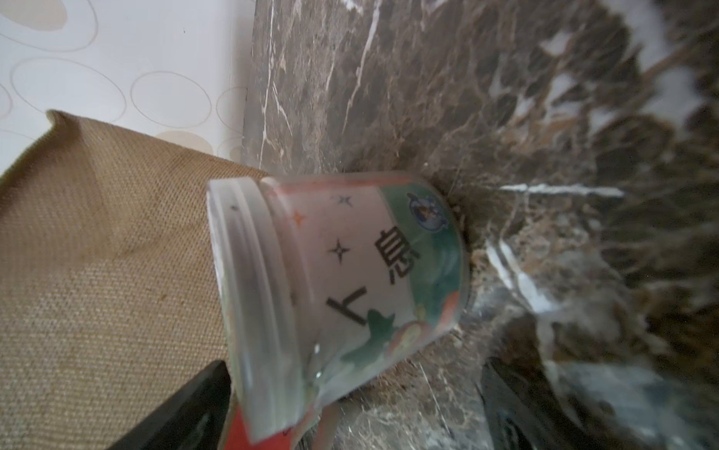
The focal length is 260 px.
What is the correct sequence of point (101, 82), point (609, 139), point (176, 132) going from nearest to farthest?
point (609, 139), point (101, 82), point (176, 132)

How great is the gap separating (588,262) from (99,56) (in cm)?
50.4

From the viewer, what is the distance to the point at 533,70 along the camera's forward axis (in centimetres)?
7.8

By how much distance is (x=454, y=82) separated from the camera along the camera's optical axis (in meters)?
0.099

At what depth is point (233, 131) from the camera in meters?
0.488

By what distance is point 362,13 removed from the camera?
13.8 centimetres

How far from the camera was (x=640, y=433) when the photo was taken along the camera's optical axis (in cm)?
7.0

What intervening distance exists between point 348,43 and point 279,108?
0.141 meters

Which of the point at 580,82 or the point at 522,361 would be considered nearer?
the point at 580,82

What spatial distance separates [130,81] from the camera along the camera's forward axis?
35.5 cm

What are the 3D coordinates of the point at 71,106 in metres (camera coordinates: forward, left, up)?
(0.353, 0.405, 0.155)

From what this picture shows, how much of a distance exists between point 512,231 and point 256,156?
0.373 m

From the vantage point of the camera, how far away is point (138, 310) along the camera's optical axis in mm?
141

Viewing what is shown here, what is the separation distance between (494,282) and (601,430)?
4.7cm

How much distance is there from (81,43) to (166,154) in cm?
27.3

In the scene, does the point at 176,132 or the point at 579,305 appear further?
the point at 176,132

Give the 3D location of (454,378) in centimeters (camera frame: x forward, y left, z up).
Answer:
(12.2, -4.5, -6.7)

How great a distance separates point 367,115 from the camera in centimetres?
14.7

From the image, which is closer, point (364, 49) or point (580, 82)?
point (580, 82)

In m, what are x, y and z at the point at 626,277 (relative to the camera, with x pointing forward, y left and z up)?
(0.068, -0.069, -0.013)

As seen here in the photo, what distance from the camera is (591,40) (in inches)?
2.61

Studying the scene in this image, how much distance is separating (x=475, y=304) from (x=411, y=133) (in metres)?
0.076

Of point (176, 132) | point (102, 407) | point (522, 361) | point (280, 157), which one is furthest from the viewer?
point (176, 132)
